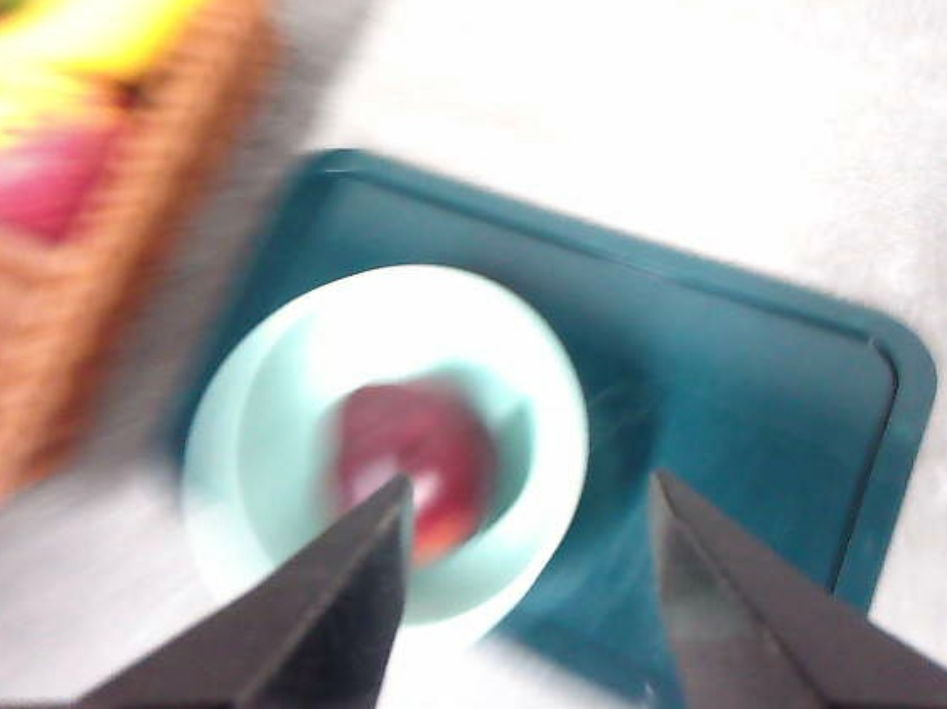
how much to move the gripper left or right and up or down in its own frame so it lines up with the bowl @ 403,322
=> Go 46 millimeters left and 30 millimeters down.
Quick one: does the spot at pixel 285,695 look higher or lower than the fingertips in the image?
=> The spot at pixel 285,695 is lower in the image.
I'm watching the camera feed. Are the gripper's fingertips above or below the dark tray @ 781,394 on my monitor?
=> The gripper's fingertips appear below the dark tray @ 781,394 in the photo.
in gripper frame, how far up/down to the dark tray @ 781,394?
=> Shift 51 millimeters down.
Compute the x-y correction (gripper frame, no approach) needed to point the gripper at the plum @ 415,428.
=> It's 35 millimeters left and 44 millimeters down.
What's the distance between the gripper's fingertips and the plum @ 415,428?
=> 114 millimeters, roughly.
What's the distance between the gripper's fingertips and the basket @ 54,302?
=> 219 millimeters, roughly.
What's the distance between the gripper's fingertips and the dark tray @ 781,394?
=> 171 millimeters, roughly.
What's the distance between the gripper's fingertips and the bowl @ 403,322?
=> 162 millimeters, roughly.
